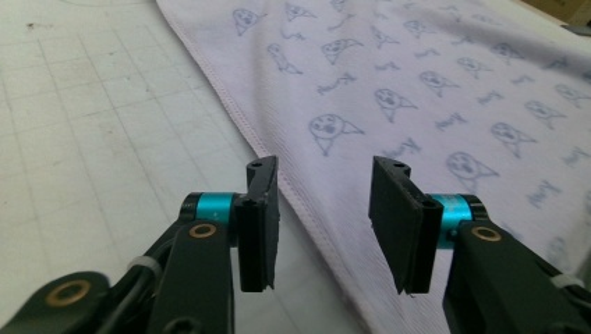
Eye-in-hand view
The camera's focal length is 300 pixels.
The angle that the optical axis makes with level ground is 50°.
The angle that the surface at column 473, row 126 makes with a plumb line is 89°.
